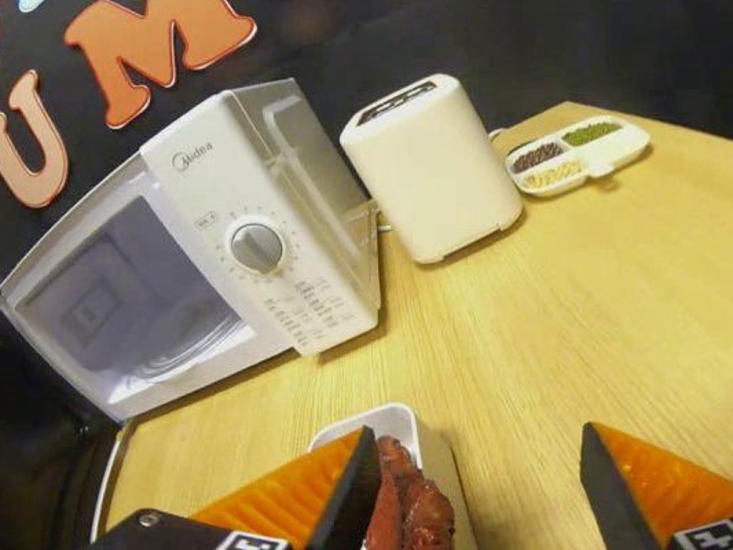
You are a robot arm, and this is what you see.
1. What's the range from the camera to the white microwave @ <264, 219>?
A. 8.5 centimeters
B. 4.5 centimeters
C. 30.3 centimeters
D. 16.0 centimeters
C
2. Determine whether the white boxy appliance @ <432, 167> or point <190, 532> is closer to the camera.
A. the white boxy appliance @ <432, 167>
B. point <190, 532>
B
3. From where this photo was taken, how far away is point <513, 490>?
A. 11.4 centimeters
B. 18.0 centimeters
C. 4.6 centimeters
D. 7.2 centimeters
B
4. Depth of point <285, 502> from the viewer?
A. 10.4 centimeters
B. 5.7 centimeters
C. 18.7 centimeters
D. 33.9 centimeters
A
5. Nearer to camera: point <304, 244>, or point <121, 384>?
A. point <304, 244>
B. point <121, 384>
A
